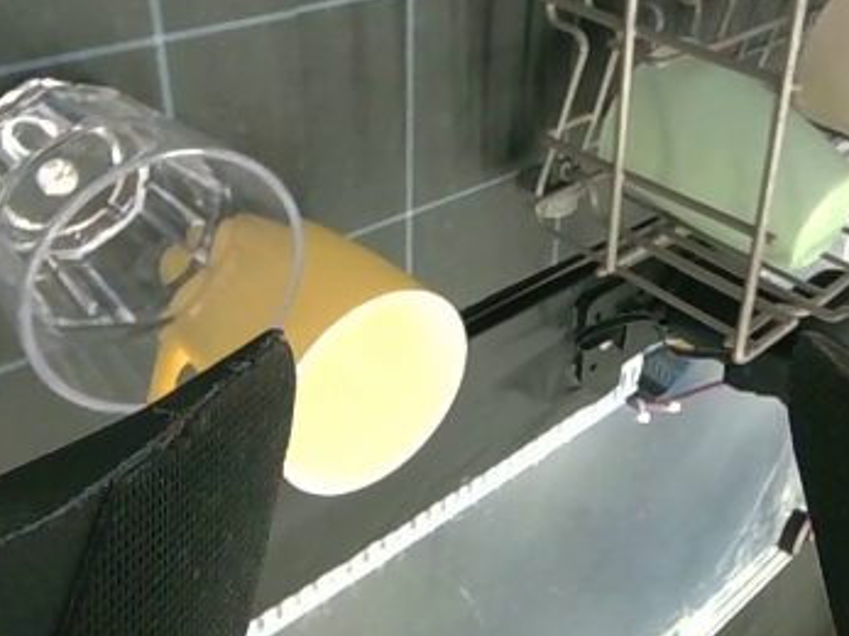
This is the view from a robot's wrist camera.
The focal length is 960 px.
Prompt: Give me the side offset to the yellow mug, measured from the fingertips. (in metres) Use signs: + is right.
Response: -0.06

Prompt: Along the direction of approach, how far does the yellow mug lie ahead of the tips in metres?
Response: 0.10

